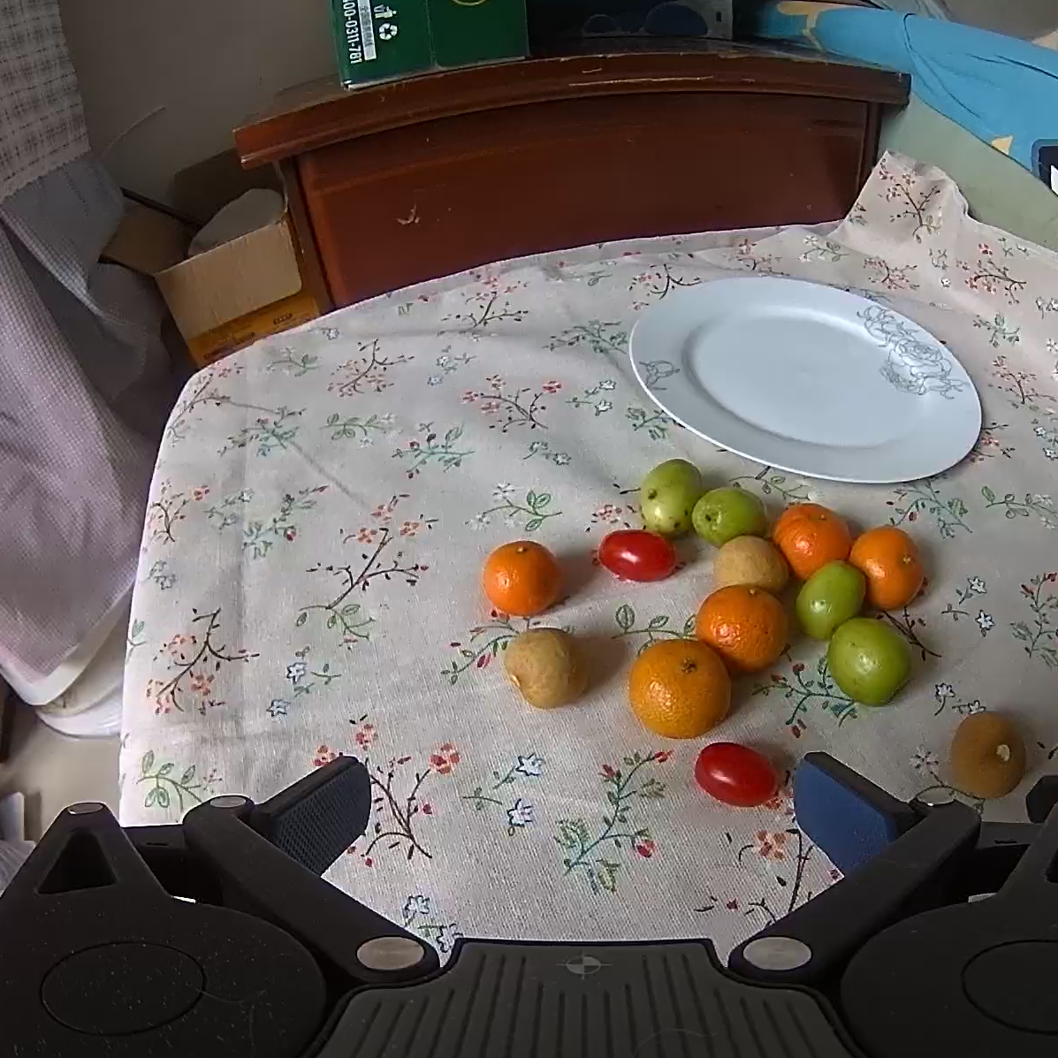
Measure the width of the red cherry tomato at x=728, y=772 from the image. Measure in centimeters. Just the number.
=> 1.9
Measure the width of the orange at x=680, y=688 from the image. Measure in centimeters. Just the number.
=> 3.3
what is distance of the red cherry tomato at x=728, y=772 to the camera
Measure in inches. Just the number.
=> 7.8
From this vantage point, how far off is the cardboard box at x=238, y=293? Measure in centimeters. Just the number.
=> 46.1
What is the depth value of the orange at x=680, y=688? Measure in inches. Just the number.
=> 8.2
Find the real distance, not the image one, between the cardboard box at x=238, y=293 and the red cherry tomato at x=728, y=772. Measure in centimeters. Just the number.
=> 53.5
